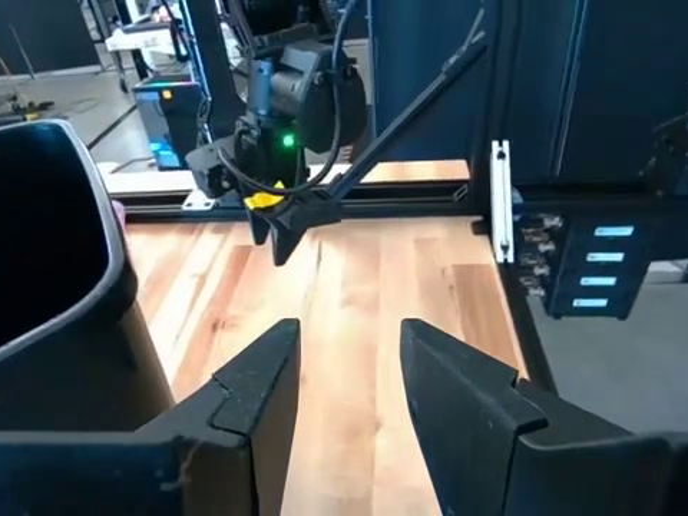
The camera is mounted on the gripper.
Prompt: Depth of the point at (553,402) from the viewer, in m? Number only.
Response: 0.068

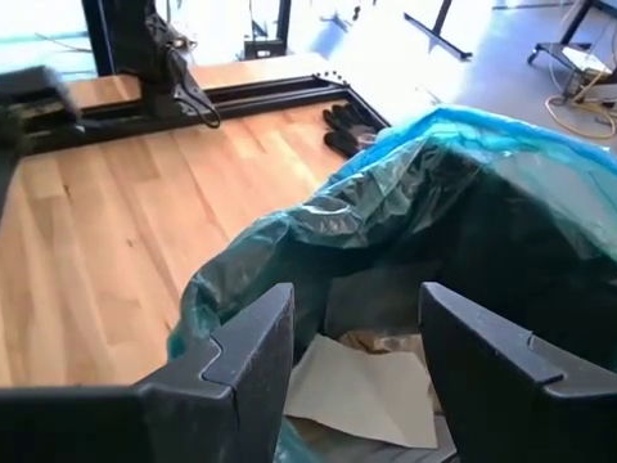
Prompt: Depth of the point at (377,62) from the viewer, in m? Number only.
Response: 2.880

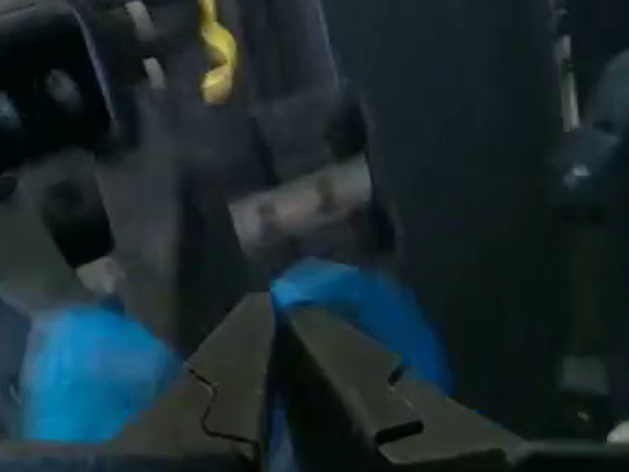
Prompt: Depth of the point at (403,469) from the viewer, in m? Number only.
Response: 0.052

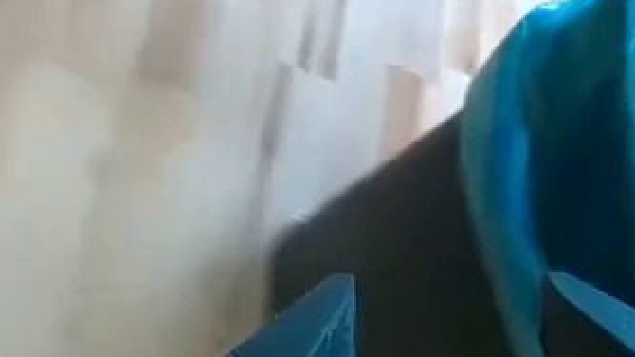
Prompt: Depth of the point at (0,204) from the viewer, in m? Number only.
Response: 0.346

